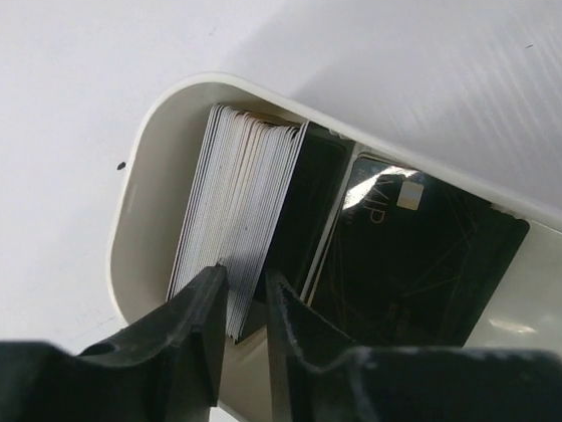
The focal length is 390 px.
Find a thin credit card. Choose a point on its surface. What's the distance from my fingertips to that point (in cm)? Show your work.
Where the fingertips would meet: at (244, 272), depth ~ 15.0 cm
Thin credit card: at (419, 255), depth ~ 15.5 cm
Forward = object depth - fingertip depth = 15.5 - 15.0 = 0.5 cm
Right of the fingertips ~ 6.9 cm
Down from the fingertips ~ -0.6 cm
Distance = sqrt(forward**2 + right**2 + down**2) = sqrt(0.5**2 + 6.9**2 + (-0.6)**2) = 6.9 cm
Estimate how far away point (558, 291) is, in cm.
15.1
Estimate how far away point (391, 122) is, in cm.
16.9
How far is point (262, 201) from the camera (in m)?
0.135
